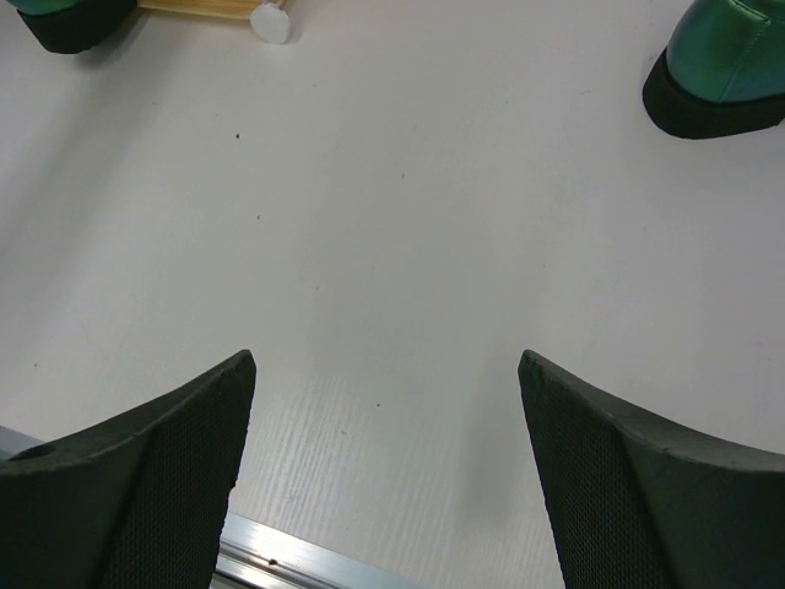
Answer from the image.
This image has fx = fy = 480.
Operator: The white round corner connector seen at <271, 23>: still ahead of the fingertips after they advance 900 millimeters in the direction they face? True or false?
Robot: false
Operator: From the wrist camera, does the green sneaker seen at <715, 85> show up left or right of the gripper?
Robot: right
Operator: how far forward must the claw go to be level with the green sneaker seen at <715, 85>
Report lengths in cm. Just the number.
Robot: 22.6
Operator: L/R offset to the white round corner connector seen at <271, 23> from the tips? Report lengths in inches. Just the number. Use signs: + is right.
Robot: -4.1
